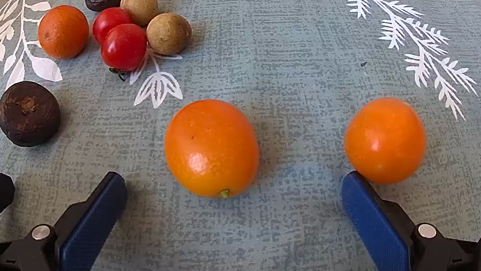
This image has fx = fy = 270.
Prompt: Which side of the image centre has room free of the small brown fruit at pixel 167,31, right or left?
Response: Right

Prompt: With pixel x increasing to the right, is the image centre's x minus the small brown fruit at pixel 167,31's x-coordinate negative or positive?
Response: Positive

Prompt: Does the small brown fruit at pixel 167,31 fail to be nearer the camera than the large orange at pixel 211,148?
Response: Yes

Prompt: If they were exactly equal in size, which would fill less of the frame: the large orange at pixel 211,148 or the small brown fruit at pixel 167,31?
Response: The small brown fruit

